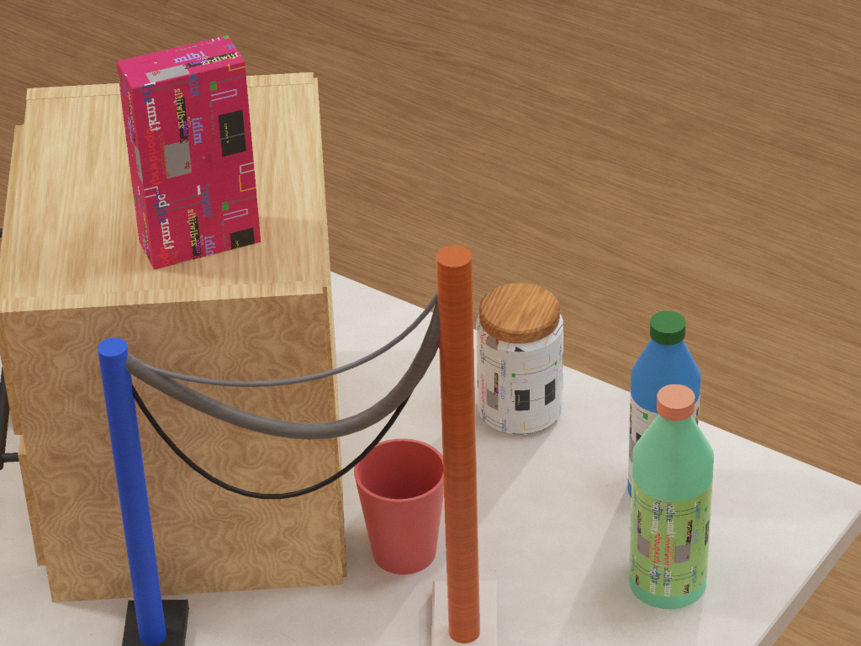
Let me know the depth of the cup @ <402, 503>.
About 6.8 ft

Let me know the depth of the box @ <190, 150>.
About 6.3 ft

Let me know the depth of the jar @ <520, 358>.
About 7.3 ft

Let me know the depth of pixel <555, 383>.
About 7.4 ft

Let me know the depth of pixel <678, 575>.
About 6.8 ft

Let me know the depth of the bottle @ <671, 505>.
About 6.7 ft

Compute the norm of the vector from the box @ <190, 150> to the cup @ <402, 503>.
About 1.2 ft

Is the gap between the camera and pixel <268, 398> smaller than 9 ft? (yes/no)
Yes

